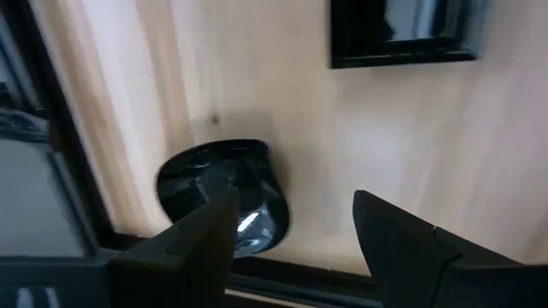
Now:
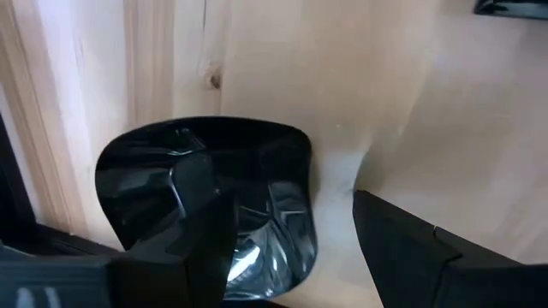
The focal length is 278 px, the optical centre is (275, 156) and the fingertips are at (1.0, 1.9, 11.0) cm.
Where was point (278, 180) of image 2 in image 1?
[262, 173]
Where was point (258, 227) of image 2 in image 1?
[255, 208]
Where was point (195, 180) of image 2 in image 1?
[214, 181]
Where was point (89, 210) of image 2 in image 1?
[149, 216]
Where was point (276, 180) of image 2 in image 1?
[261, 172]
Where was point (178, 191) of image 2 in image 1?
[205, 190]
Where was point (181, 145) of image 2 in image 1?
[202, 160]
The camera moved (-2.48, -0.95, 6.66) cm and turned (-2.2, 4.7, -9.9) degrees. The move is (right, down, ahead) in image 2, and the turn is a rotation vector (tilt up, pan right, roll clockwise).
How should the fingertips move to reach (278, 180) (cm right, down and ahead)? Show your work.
In image 1: (262, 173)
Lens distortion: small
With the camera's turn undone = (262, 173) rotated by (2.2, -4.7, 9.9) degrees = (237, 158)
Parallax in x = 237 - 278 = -41 px
Pixels from centre = 237 - 275 = -38 px
Depth = (focal length * move right - pixels from centre * move ahead) / parallax = (278 * (-2.48) - (-38) * 6.66) / (-41) = (-689.44 - (-253.08)) / (-41) = -436.36 / (-41) = 10.6 cm
Right of the camera = (x - centre x) * depth / focal length = (278 - 275) * 10.6 / 278 = 0.1 cm
Down from the camera = (y - centre y) * depth / focal length = (180 - 156) * 10.6 / 278 = 0.9 cm
From the fingertips = (right, down, depth) - fingertips = (0.1, 0.9, 10.6) - (1.0, 1.9, 11.0) = (-0.9, -1.0, -0.4) cm
Between the fingers? maybe
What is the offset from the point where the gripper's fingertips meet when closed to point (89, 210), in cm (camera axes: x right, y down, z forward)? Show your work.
In image 1: (149, 216)
Lens distortion: small
With the camera's turn undone = (149, 216) rotated by (2.2, -4.7, 9.9) degrees = (113, 182)
Parallax in y = 182 - 210 = -28 px
Pixels from centre = 182 - 156 = 26 px
Depth = (focal length * move down - pixels from centre * move ahead) / parallax = (278 * (-0.95) - 26 * 6.66) / (-28) = (-264.1 - 173.16) / (-28) = -437.26 / (-28) = 15.6 cm
Right of the camera: about -10.6 cm
Down from the camera: about 3.0 cm
From the fingertips = (right, down, depth) - fingertips = (-10.6, 3.0, 15.6) - (1.0, 1.9, 11.0) = (-11.6, 1.1, 4.6) cm
Between the fingers? no
